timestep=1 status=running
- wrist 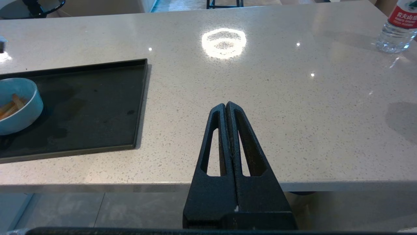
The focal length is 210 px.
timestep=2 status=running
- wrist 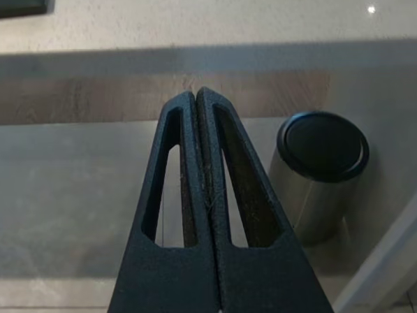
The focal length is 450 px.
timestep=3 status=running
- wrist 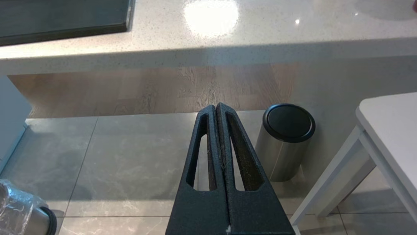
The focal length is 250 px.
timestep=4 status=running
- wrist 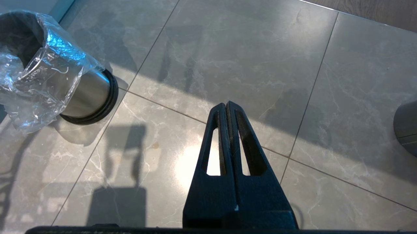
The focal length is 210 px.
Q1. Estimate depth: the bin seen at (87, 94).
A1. About 62.0 cm from the camera.

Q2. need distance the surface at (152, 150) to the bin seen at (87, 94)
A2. Approximately 25.7 cm.

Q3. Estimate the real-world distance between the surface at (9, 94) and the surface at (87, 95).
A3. roughly 18.6 cm

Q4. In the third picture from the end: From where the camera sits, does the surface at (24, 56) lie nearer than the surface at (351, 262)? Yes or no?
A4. Yes

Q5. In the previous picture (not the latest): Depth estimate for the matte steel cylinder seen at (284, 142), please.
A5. Around 93.2 cm.

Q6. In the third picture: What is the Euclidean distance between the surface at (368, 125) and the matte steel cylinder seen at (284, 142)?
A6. Looks like 49.0 cm.

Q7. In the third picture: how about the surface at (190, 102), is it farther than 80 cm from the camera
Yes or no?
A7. Yes

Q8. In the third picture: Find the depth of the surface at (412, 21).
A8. The surface at (412, 21) sits about 45.1 cm away.

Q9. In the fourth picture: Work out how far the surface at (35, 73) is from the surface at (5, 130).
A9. Estimated: 45.7 cm.

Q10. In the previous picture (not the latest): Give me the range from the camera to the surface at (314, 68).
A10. Roughly 101.7 cm from the viewpoint.

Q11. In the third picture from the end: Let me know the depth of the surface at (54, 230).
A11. Estimated at 120.2 cm.

